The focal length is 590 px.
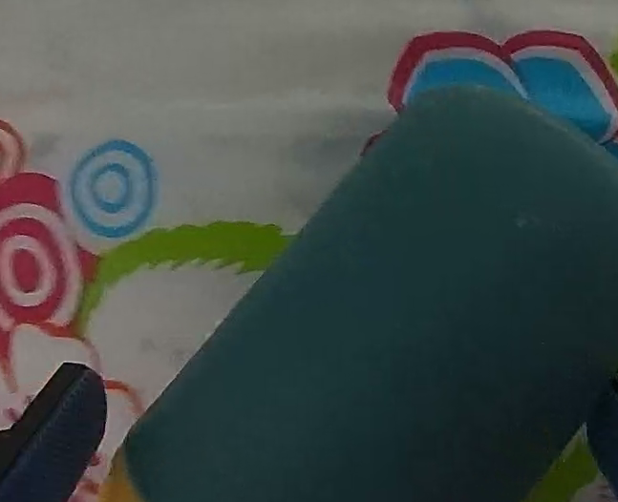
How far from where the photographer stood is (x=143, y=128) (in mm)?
155

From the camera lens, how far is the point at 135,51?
158 millimetres

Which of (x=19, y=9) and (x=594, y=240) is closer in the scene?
(x=594, y=240)

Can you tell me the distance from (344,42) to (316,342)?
90mm

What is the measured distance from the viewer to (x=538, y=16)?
5.52 inches

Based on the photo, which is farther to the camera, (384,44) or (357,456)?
(384,44)

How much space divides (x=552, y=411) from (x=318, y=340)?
0.138 feet

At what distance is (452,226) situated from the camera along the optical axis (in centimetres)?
8.8

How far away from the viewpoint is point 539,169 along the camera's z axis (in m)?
0.087

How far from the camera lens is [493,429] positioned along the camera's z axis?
89mm

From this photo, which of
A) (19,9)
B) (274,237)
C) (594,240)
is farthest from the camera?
(19,9)

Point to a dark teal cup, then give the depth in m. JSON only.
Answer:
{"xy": [385, 396], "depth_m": 0.088}

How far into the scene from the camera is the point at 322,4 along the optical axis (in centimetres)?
15.0

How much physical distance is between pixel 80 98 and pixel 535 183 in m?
0.130

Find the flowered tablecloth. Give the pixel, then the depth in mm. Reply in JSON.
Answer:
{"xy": [242, 72], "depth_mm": 152}

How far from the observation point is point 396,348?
8.8 cm

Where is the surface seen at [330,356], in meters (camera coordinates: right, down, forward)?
(0.003, 0.017, 0.091)

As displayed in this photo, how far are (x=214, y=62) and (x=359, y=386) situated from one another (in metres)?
0.103

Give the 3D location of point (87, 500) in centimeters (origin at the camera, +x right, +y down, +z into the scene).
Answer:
(-6.2, 7.1, 14.6)
